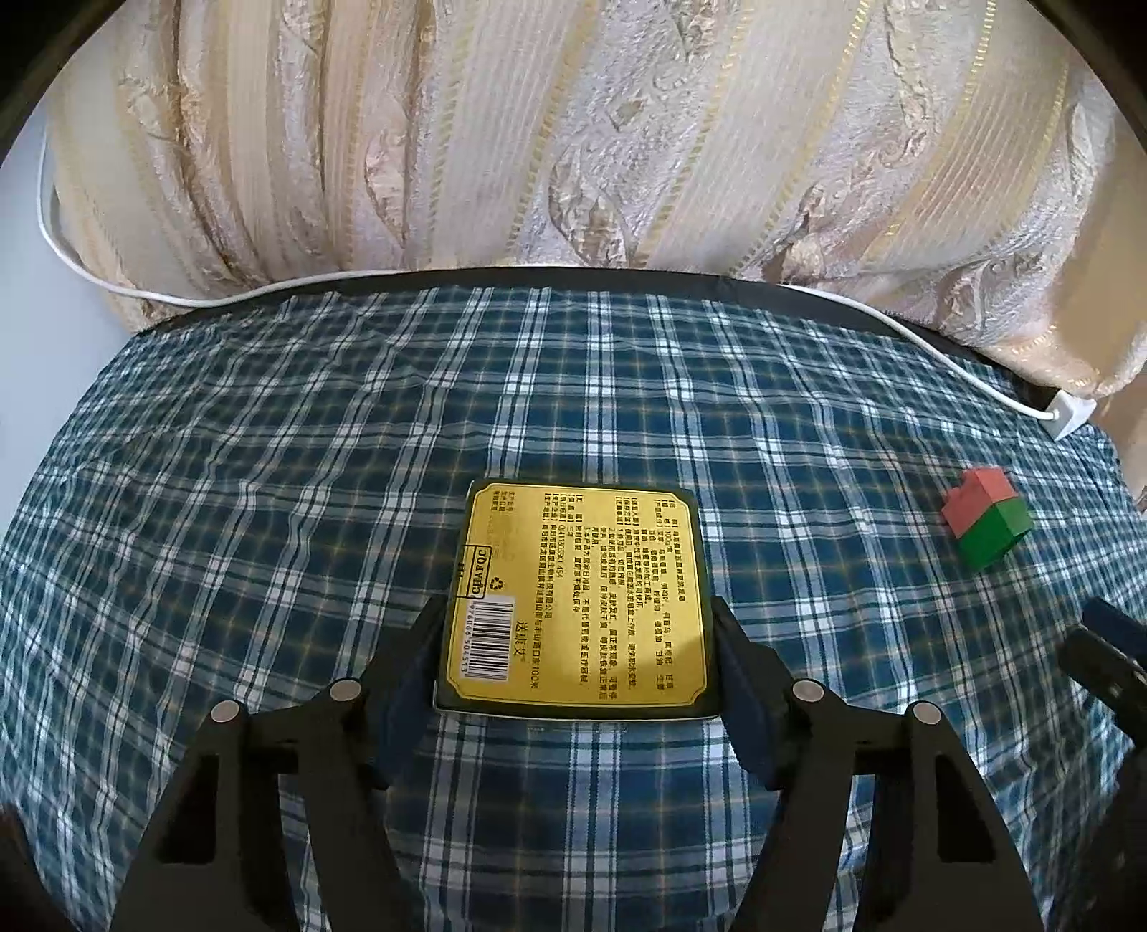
The yellow box measures 0.064 m across.
Between the plaid cloth and the yellow box, the one lying at greater depth is the plaid cloth.
